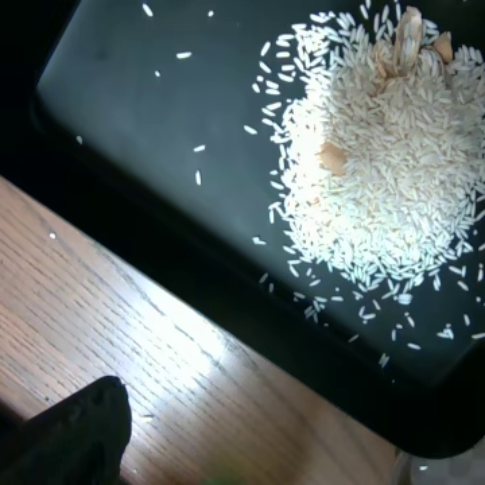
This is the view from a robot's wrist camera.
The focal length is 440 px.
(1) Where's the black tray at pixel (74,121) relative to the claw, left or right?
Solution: left
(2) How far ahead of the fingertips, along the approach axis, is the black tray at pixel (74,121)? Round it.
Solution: 5 in
